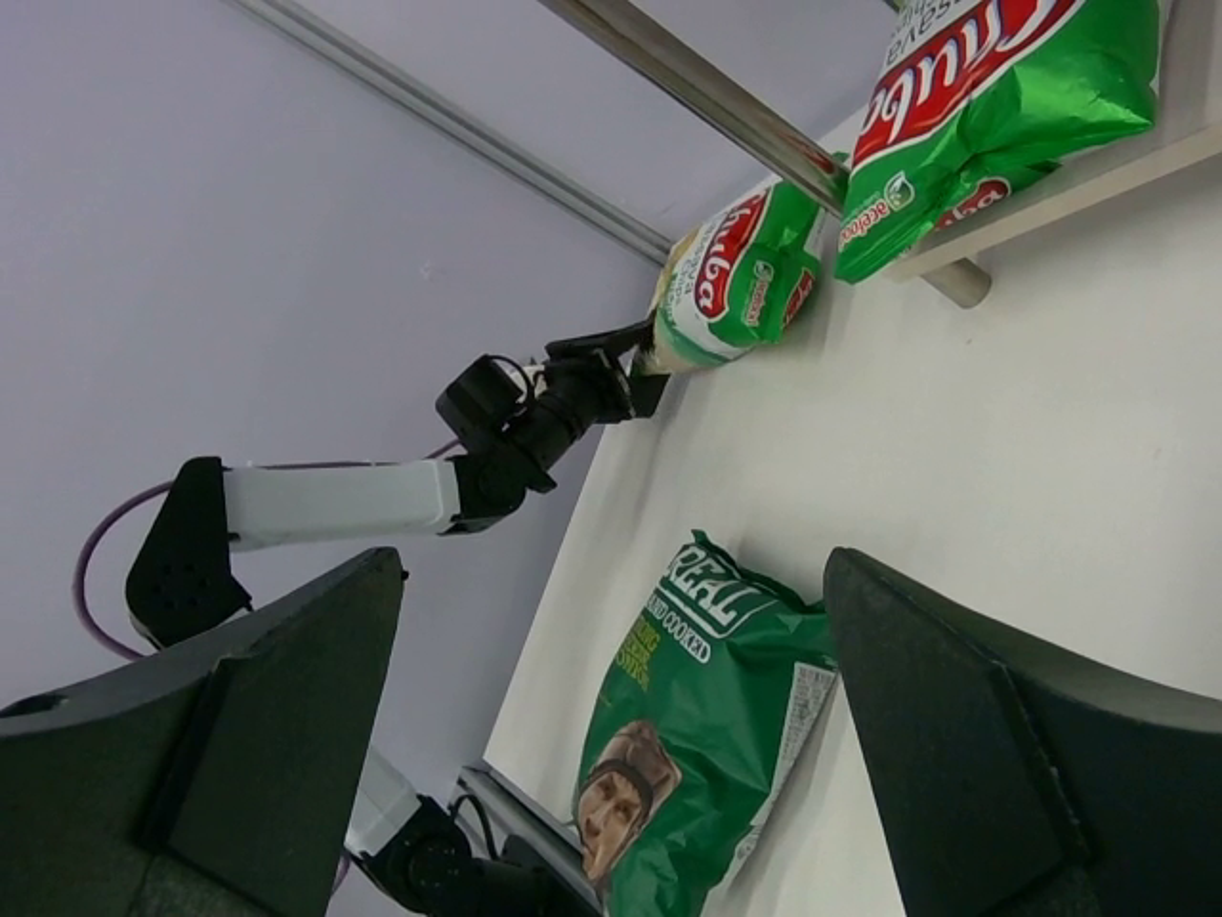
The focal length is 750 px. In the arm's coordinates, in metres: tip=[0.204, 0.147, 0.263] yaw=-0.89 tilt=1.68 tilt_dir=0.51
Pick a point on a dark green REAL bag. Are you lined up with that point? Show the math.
Dark green REAL bag: pixel (718, 679)
Spot straight below the gripper: right of the picture
Error right in the picture ≈ -0.169 m
Error up in the picture ≈ 0.147 m
Picture right, in the arm's axes = (cos(yaw), sin(yaw)) = (cos(-0.89), sin(-0.89)) = (0.629, -0.777)
Picture up, in the arm's axes = (-sin(yaw), cos(yaw)) = (0.777, 0.629)
Move = error right · picture right + error up · picture up = -0.169 · (0.629, -0.777) + 0.147 · (0.777, 0.629) = (0.008, 0.224) m
New position = tip + move = (0.204, 0.147) + (0.008, 0.224) = (0.212, 0.371) m
Length of the move = √(0.008² + 0.224²) = 0.224 m
Lined up (within 0.02 m)? 0.224 ≥ 0.02, so no
